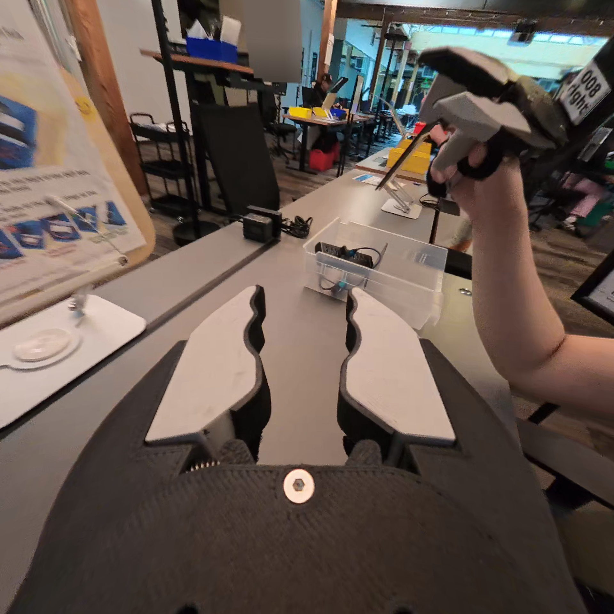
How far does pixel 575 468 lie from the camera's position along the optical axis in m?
0.459

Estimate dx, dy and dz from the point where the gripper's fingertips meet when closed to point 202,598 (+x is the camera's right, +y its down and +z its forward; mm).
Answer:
(-15, 52, -106)

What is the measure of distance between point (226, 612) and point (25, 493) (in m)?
0.378

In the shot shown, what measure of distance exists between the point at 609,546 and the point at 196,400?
0.542 m

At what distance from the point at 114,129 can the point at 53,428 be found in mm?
2968

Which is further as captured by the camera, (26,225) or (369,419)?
(26,225)

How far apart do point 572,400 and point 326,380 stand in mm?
330

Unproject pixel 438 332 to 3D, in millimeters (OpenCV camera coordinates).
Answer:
(269, 52, 527)

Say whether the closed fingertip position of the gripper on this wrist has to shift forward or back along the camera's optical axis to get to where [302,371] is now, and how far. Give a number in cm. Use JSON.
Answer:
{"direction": "forward", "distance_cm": 27.0}

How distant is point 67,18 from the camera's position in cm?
185.3

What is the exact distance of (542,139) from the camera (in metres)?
0.222

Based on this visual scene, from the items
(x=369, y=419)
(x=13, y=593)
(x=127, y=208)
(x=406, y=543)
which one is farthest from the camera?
(x=127, y=208)

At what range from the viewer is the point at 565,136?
231 mm

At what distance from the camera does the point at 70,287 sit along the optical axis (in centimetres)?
29.6

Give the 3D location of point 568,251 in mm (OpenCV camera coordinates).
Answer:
(2960, -627, 2913)

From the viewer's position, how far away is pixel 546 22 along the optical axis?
4.031m

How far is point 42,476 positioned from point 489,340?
573 millimetres

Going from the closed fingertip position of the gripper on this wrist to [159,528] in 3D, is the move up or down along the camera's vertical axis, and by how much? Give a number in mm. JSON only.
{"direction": "down", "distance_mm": 48}

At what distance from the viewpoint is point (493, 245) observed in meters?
0.328

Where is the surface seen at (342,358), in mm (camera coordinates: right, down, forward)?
(62, 88, 445)

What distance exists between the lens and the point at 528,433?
0.497m

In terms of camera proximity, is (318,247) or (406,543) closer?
(406,543)

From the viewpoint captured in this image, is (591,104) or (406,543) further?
(591,104)

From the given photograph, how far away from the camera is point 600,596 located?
0.282 meters

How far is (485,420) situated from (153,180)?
12.664 ft

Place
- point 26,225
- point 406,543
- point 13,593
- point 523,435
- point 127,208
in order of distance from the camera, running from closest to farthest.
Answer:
point 406,543 < point 13,593 < point 26,225 < point 127,208 < point 523,435

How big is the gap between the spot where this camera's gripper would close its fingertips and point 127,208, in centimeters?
35.2
